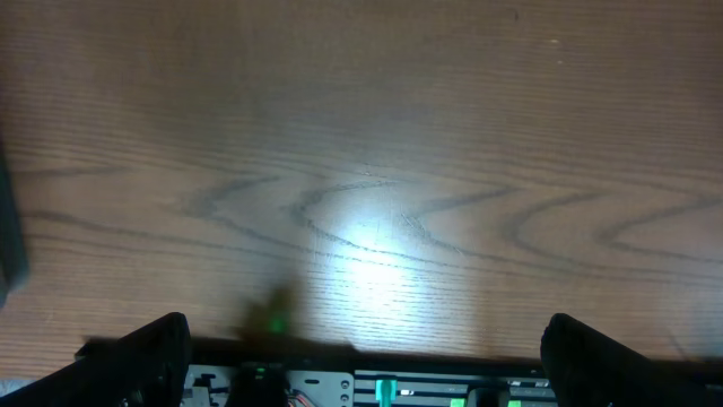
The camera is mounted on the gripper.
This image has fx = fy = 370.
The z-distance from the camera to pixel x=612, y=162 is 34 cm.
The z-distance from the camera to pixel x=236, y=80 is 31 cm.
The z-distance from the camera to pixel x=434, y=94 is 32 cm.
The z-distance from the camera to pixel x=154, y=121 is 32 cm.
